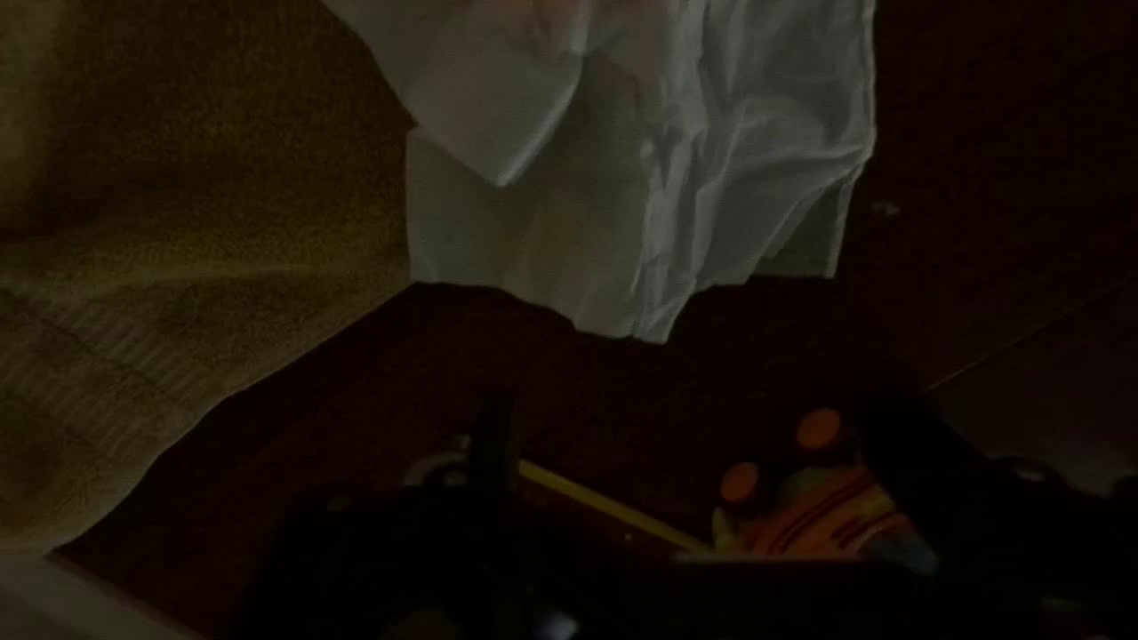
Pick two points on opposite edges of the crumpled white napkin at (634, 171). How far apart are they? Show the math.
True size ≈ 15.7 cm
Endpoints: (406, 171), (861, 171)
Size in the image = 861 − 406 = 455 px
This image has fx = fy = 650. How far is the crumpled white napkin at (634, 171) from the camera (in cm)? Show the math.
Distance = focal length × true size ÷ size in the image = 650 × 15.7 ÷ 455 = 22.4 cm
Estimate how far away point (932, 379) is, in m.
0.281
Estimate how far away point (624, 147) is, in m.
0.186
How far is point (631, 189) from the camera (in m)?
0.189
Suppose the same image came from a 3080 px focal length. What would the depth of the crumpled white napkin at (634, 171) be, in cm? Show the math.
Distance = focal length × true size ÷ size in the image = 3080 × 15.7 ÷ 455 = 106.3 cm
